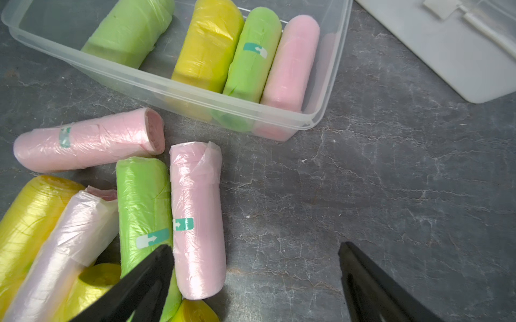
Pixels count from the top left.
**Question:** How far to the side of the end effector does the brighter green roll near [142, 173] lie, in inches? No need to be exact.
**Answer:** 4 inches to the left to line up with the brighter green roll near [142, 173].

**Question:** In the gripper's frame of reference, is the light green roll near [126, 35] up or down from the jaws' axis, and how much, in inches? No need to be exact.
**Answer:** The gripper's vertical error to the light green roll near [126, 35], expressed in its own frame, is 4 inches up.

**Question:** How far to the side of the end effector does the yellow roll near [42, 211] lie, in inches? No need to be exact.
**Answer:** 8 inches to the left to line up with the yellow roll near [42, 211].

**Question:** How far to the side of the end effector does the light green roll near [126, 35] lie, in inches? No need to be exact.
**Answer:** 6 inches to the left to line up with the light green roll near [126, 35].

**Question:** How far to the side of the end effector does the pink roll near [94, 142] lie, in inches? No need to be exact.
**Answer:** 7 inches to the left to line up with the pink roll near [94, 142].

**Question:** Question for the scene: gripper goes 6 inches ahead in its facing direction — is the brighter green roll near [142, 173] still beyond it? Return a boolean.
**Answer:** False

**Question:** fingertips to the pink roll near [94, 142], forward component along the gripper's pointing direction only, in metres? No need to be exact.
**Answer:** Approx. 0.11 metres.

